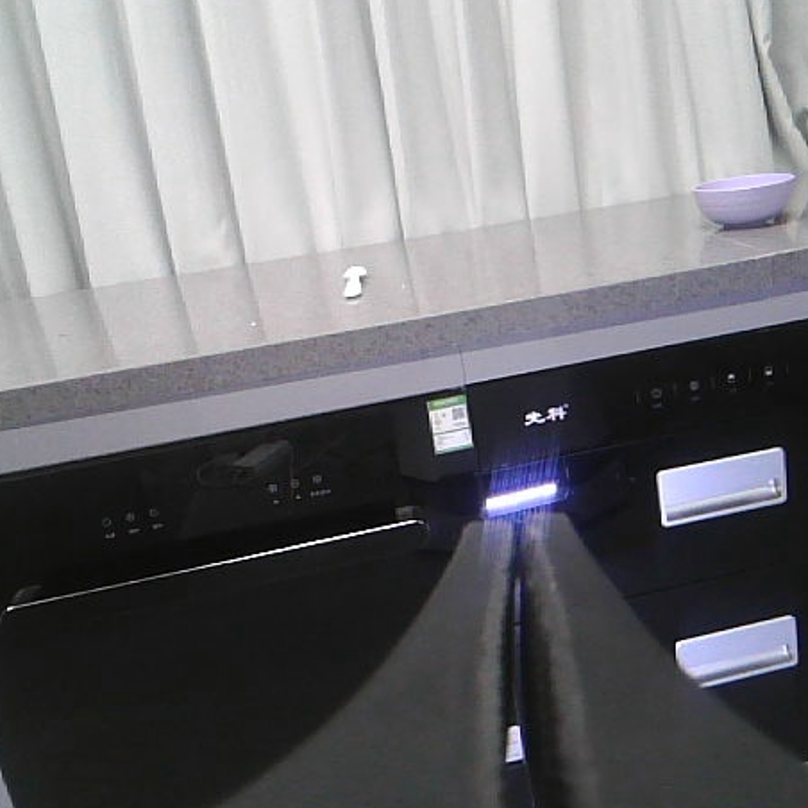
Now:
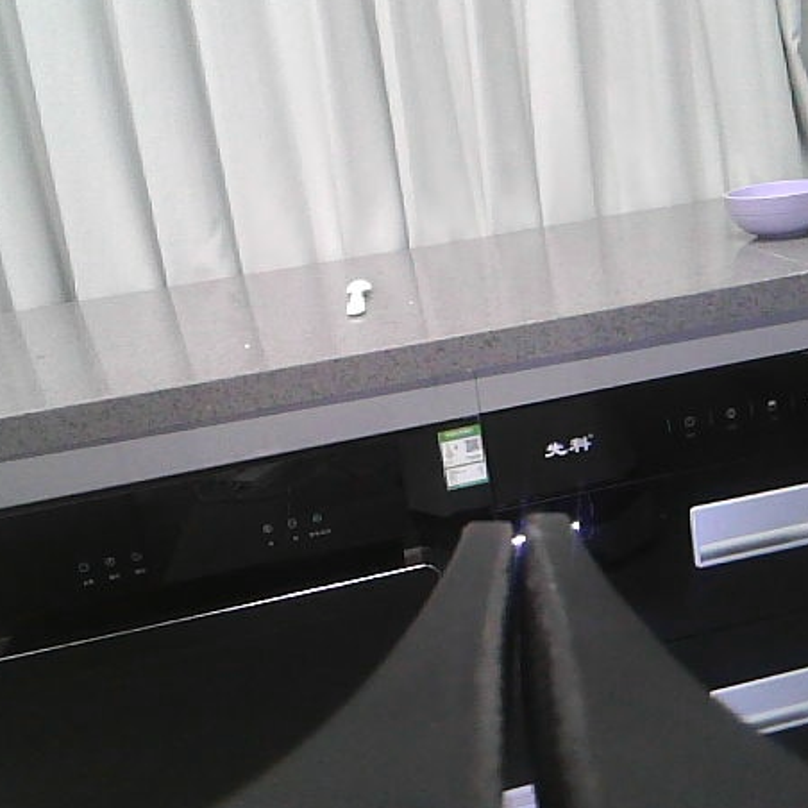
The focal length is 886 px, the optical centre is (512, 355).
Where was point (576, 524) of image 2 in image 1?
[554, 488]
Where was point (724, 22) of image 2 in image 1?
[699, 27]
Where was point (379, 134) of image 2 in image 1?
[375, 133]
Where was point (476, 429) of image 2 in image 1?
[461, 399]
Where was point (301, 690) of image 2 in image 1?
[302, 637]
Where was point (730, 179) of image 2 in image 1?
[706, 175]
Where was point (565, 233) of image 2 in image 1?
[549, 224]
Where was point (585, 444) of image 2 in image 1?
[561, 413]
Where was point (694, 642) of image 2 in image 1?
[662, 597]
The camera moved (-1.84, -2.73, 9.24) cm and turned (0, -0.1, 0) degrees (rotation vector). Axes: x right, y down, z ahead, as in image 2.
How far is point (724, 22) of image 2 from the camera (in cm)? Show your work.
In image 1: (699, 27)
Lens distortion: small
Corrected for the turn = (699, 27) rotated by (0, 0.1, 0) degrees = (701, 27)
Parallax in x = 701 - 724 = -23 px
Pixels from centre = 701 - 512 = 189 px
Depth = (focal length × move right - pixels from centre × move ahead) / parallax = (886 × (-1.84) - 189 × 9.24) / (-23) = (-1630.24 - 1746.36) / (-23) = -3376.6 / (-23) = 146.8 cm
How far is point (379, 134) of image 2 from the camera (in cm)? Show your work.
In image 1: (375, 133)
Lens distortion: small
Corrected for the turn = (375, 133) rotated by (0, 0.1, 0) degrees = (377, 133)
Parallax in x = 377 - 379 = -2 px, too small to triangulate
Estimated depth ≈ 143.3 cm
